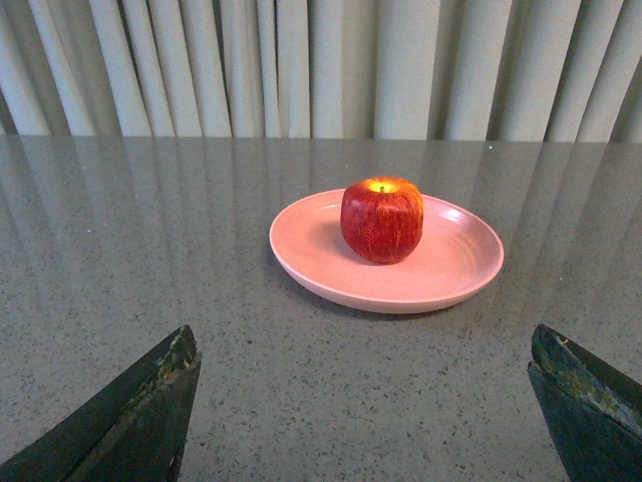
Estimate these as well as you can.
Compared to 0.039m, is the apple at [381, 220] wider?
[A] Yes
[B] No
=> A
